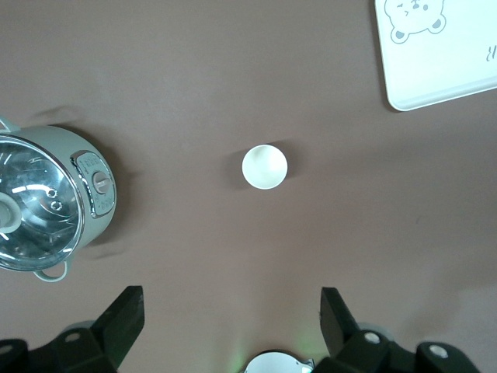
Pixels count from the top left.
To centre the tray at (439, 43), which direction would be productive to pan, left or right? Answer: right
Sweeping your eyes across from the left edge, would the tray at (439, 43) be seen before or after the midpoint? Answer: after
